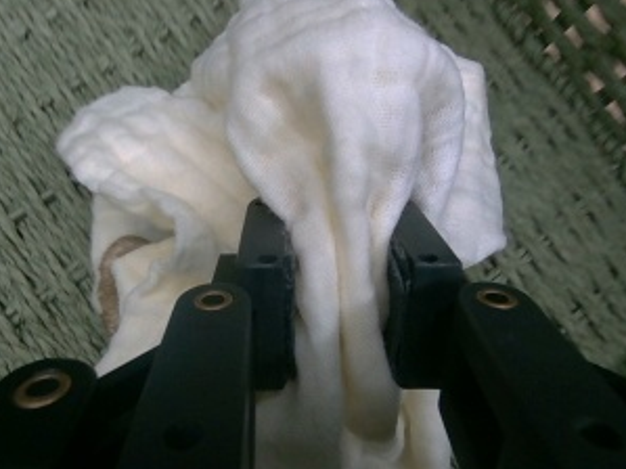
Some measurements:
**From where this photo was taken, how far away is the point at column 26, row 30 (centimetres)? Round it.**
14 centimetres, roughly.

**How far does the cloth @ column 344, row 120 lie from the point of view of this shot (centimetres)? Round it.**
The depth is 9 centimetres.

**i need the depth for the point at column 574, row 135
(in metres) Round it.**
It's about 0.16 metres away.

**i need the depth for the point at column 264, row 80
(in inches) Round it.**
Close to 4 inches.

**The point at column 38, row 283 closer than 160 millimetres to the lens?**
yes

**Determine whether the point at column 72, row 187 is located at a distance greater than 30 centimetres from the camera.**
no

